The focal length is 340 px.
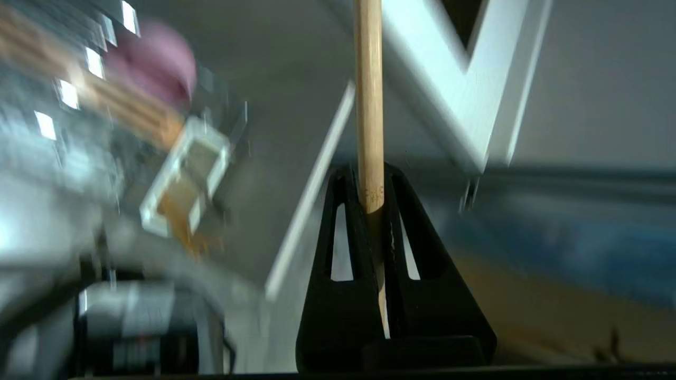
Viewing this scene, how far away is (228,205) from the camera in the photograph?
0.571 meters

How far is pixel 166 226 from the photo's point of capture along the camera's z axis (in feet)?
1.847

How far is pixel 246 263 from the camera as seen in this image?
481 millimetres

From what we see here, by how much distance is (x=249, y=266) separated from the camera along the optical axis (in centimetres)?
47.6

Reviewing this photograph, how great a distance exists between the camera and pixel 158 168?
57.0 cm

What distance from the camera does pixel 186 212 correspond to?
576 millimetres

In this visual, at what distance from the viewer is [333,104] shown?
54.1cm

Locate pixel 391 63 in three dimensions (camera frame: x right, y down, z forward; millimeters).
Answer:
(76, -186, 484)

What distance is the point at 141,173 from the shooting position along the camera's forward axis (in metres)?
0.554

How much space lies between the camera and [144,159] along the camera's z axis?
0.553 metres
